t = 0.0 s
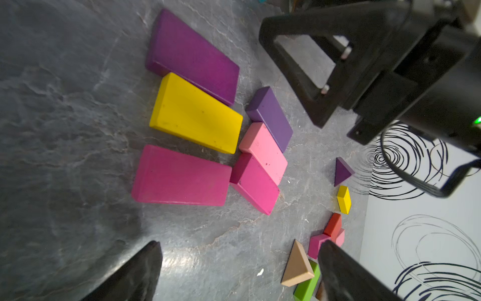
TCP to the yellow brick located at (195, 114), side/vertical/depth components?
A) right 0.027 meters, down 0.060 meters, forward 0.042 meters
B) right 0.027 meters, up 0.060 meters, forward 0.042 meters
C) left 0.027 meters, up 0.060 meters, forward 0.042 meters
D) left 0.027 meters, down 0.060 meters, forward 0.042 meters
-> C) left 0.027 meters, up 0.060 meters, forward 0.042 meters
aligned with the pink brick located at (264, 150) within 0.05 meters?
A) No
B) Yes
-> B) Yes
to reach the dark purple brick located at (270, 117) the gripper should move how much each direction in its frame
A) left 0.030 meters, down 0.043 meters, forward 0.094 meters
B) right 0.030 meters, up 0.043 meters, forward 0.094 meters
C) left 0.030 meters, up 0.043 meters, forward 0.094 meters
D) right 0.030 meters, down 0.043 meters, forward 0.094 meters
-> B) right 0.030 meters, up 0.043 meters, forward 0.094 meters
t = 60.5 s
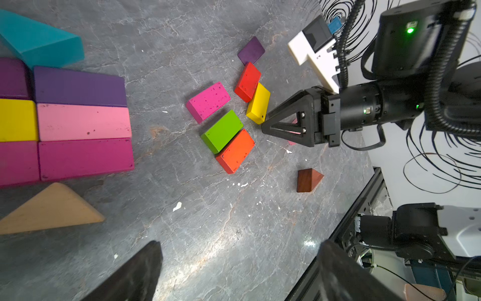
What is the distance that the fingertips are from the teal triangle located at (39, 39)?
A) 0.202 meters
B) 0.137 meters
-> A) 0.202 meters
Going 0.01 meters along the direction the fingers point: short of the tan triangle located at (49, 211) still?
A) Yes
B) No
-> A) Yes
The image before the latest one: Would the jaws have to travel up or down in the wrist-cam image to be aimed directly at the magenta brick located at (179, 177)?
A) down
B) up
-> B) up
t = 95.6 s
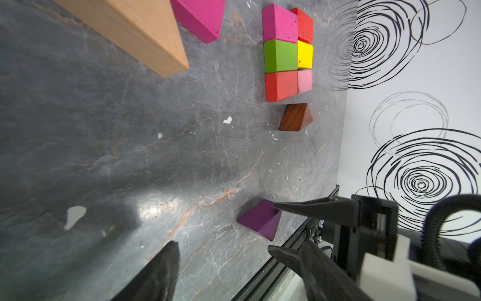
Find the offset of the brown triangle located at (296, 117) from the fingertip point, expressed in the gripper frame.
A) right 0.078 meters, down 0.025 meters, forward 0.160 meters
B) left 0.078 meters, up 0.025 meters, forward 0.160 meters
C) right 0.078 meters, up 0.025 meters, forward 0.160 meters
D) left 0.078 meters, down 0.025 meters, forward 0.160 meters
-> C) right 0.078 meters, up 0.025 meters, forward 0.160 meters
